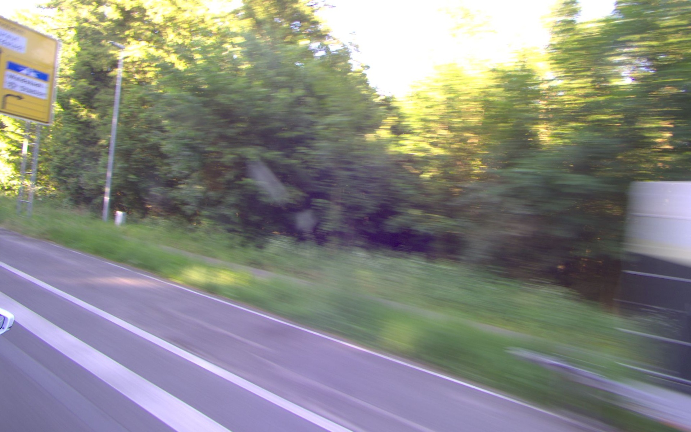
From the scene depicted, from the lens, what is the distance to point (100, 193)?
68.6 ft

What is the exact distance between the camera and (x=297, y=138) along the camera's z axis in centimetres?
1265

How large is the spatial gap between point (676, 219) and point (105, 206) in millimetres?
25054

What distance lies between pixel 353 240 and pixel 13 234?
1116cm

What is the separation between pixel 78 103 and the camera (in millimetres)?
20373

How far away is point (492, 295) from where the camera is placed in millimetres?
8227

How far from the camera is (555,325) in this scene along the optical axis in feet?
24.0

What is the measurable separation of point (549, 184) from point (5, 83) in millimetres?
16196

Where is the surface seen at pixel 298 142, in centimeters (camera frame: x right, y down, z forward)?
(-182, -303, 1340)

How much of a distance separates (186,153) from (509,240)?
1138 centimetres

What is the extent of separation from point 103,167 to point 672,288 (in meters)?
23.5

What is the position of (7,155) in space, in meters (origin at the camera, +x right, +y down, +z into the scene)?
(-26.12, -5.19, 27.30)

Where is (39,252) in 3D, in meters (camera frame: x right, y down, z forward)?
(-7.30, 0.60, 8.43)

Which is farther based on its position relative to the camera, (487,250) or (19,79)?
(19,79)

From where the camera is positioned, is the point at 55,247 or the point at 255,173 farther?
the point at 255,173

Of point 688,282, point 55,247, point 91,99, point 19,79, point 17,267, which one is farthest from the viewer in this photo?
point 91,99

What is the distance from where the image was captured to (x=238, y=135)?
43.5 feet

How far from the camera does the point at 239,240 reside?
14192 millimetres

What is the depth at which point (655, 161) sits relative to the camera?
7809mm

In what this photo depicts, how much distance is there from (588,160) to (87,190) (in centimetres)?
2409

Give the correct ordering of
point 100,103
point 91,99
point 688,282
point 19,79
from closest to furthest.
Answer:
1. point 688,282
2. point 19,79
3. point 100,103
4. point 91,99

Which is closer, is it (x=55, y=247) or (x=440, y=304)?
(x=440, y=304)

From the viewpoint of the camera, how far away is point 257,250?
1405cm
